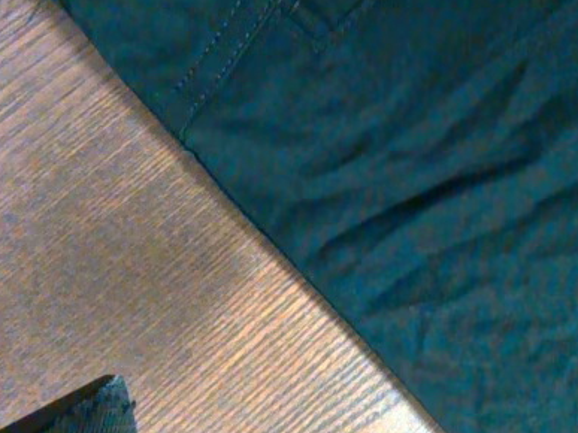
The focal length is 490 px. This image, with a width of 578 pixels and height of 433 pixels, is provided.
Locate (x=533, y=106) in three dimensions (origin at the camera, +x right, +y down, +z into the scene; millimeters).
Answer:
(105, -47, 196)

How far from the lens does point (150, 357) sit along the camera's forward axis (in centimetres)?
18.3

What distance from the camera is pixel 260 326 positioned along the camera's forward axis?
0.184 meters

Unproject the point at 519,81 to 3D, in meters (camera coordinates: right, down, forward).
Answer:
(0.099, -0.058, 0.197)

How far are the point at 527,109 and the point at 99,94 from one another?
171 mm

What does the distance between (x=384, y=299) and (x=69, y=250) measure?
0.384ft

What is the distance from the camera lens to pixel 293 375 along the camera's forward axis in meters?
0.182

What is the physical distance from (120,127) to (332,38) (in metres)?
0.088

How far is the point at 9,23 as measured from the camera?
0.193 metres

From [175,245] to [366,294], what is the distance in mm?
74

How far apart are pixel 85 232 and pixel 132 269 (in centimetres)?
2.1

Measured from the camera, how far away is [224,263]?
0.186 metres

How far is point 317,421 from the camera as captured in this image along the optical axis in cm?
18.1

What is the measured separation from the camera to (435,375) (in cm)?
18.3

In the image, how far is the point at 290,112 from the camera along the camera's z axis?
19.2cm

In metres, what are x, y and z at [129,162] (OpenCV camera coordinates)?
(-0.058, -0.020, 0.189)

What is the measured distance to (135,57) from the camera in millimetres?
192

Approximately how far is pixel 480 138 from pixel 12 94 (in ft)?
0.586
